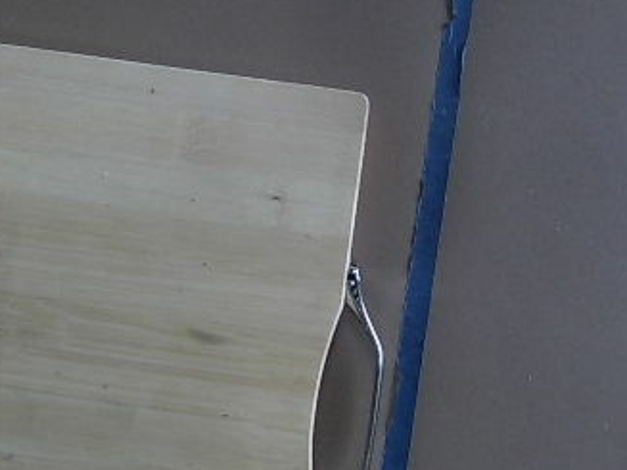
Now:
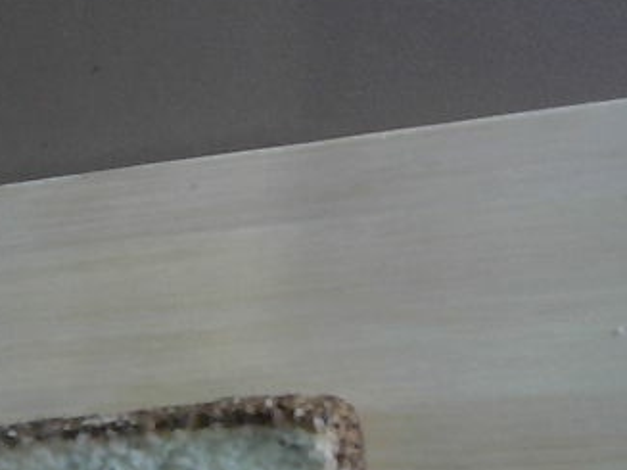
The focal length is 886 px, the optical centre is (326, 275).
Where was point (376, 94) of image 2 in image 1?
[22, 23]
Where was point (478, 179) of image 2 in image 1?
[56, 83]
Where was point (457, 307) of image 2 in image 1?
[30, 145]
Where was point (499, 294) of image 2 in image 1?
[52, 143]
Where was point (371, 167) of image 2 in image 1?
[4, 62]
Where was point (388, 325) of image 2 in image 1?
out of view
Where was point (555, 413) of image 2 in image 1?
[65, 206]
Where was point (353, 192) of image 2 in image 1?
out of view
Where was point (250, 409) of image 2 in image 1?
out of view
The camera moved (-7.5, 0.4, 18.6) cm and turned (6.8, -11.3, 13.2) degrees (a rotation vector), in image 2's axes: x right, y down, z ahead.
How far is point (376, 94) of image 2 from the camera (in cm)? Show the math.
Same point in image 1: (22, 23)
Lens distortion: small
With the camera's turn undone = (22, 23) rotated by (-6.8, 11.3, -13.2) degrees = (177, 193)
Parallax in x = 177 - 376 = -199 px
Pixels from centre = 177 - 326 = -149 px
Depth = (focal length * move right - pixels from centre * move ahead) / parallax = (886 * (-7.5) - (-149) * 18.6) / (-199) = (-6645 - (-2771.4)) / (-199) = -3873.6 / (-199) = 19.5 cm
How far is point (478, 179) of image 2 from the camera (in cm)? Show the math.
Same point in image 1: (56, 83)
Lens distortion: small
With the camera's turn undone = (56, 83) rotated by (-6.8, 11.3, -13.2) degrees = (217, 239)
Parallax in x = 217 - 478 = -261 px
Pixels from centre = 217 - 326 = -109 px
Depth = (focal length * move right - pixels from centre * move ahead) / parallax = (886 * (-7.5) - (-109) * 18.6) / (-261) = (-6645 - (-2027.4)) / (-261) = -4617.6 / (-261) = 17.7 cm
